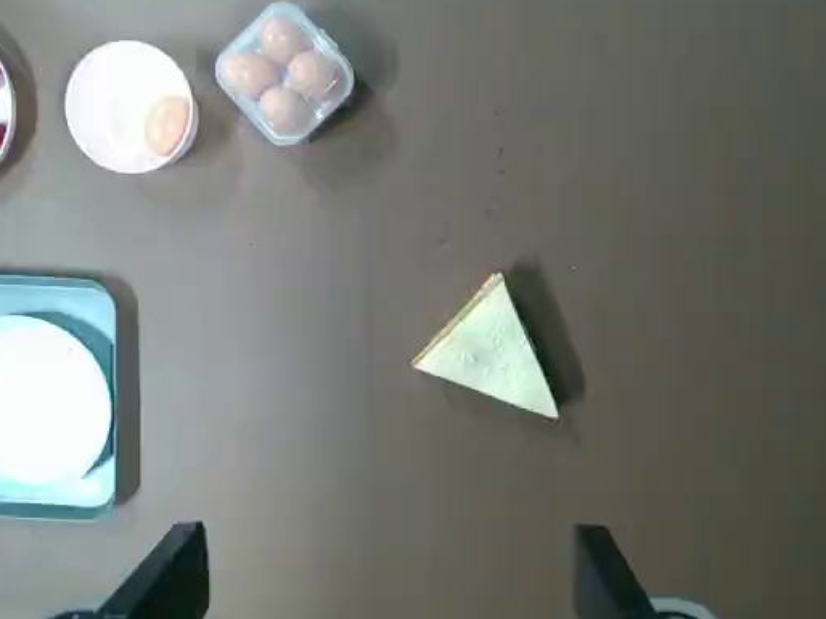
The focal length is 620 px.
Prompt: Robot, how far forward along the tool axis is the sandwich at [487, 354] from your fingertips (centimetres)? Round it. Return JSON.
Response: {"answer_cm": 42}

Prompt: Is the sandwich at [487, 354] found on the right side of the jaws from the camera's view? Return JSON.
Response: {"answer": true}

